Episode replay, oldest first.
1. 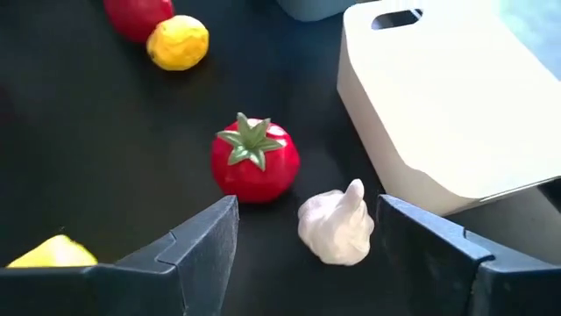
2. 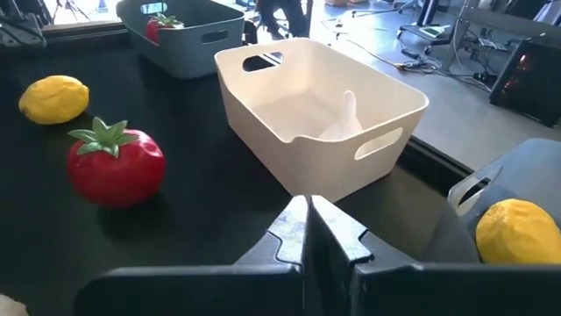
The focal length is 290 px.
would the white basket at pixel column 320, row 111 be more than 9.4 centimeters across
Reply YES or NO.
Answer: YES
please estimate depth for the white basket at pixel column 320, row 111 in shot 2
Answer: 37.8 centimeters
